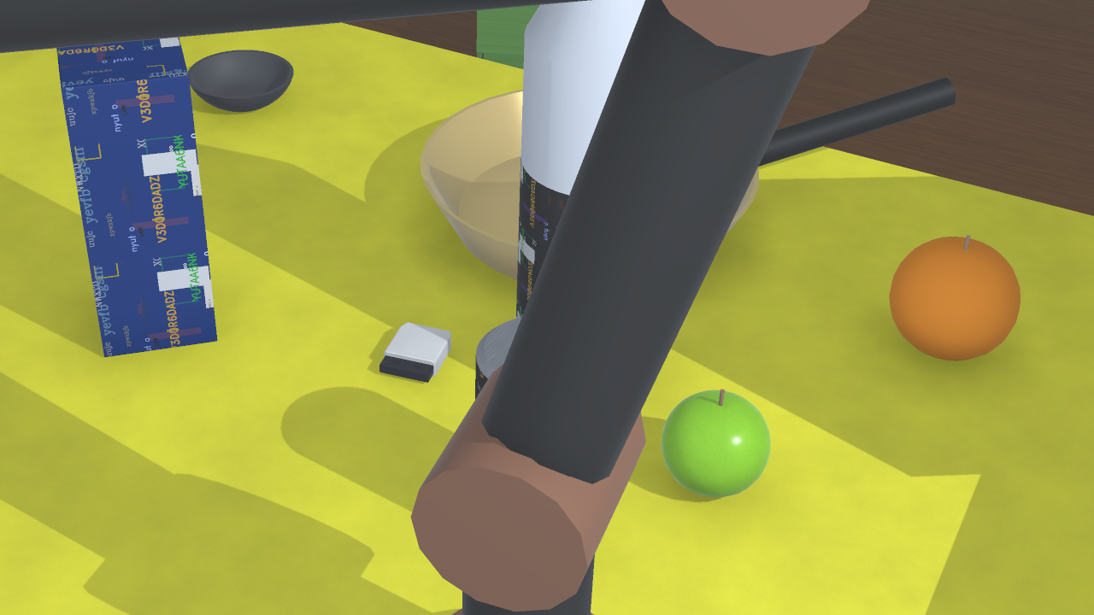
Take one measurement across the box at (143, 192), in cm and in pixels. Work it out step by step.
Real span ≈ 7.0 cm
Edges: (79, 202), (200, 185)
Span in pixels = √((200 - 79)² + (202 - 185)²) = 122 px
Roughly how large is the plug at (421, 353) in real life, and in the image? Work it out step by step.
Real span ≈ 3.7 cm
Edges: (388, 346), (445, 358)
Span in pixels = √((445 - 388)² + (358 - 346)²) = 58 px
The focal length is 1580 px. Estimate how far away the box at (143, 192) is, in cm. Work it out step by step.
Depth = focal length × real span / span in pixels = 1580 × 7.0 / 122 = 90.7 cm
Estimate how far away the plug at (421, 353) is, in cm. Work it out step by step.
Depth = focal length × real span / span in pixels = 1580 × 3.7 / 58 = 100.8 cm
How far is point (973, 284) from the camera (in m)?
0.971
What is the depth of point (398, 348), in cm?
98.8
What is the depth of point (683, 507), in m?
0.897
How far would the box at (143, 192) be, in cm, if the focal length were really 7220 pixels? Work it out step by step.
Depth = focal length × real span / span in pixels = 7220 × 7.0 / 122 = 414.3 cm
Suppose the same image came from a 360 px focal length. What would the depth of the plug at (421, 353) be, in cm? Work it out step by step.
Depth = focal length × real span / span in pixels = 360 × 3.7 / 58 = 23.0 cm
